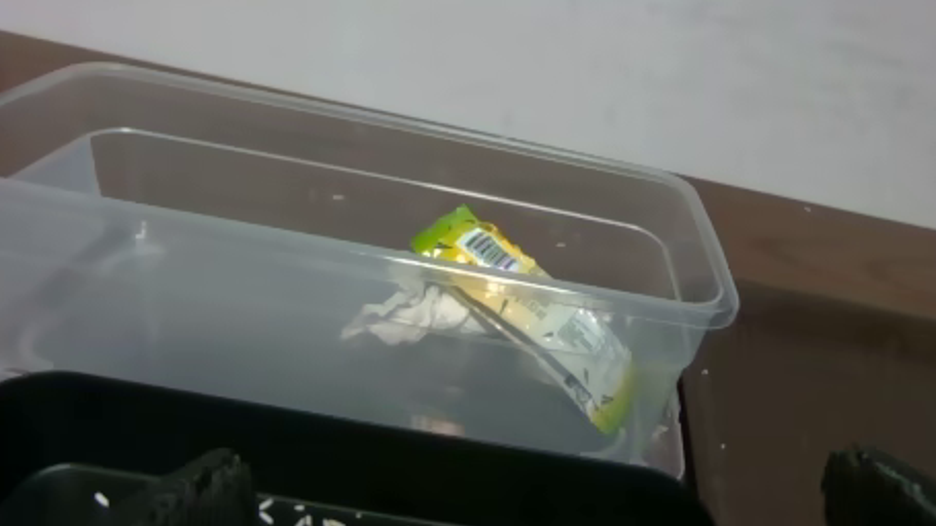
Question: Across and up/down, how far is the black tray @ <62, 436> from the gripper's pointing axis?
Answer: 7.1 in left, 4.2 in down

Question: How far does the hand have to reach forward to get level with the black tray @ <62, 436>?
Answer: 4.9 in

